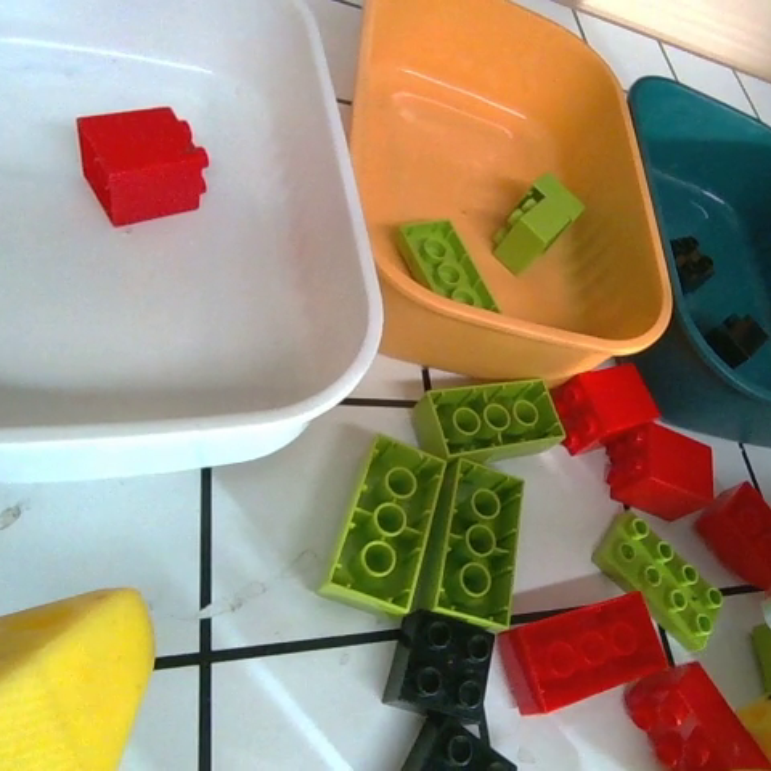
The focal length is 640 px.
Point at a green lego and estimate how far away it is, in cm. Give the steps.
Pixel: (633, 554)
Opposite edges: (607, 531), (712, 628)
Span in the image = √((712 − 607)² + (628 − 531)²) = 143 px
Real span ≈ 6.5 cm
Depth = focal length × real span / span in the image = 640 × 6.5 / 143 = 29.1 cm
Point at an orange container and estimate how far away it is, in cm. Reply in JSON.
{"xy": [482, 97], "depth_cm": 42.0}
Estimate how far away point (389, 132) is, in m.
0.375
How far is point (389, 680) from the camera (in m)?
0.234
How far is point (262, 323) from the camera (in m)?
0.278
